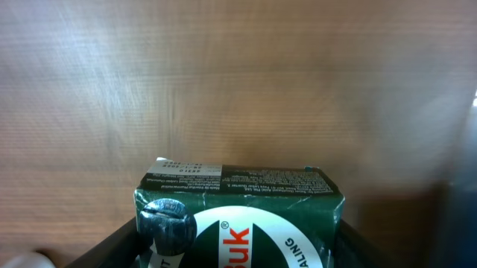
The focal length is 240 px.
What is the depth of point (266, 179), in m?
0.08
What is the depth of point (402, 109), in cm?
14.6
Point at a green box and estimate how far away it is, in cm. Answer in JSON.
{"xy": [227, 216], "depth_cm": 7.1}
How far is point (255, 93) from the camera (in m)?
0.14
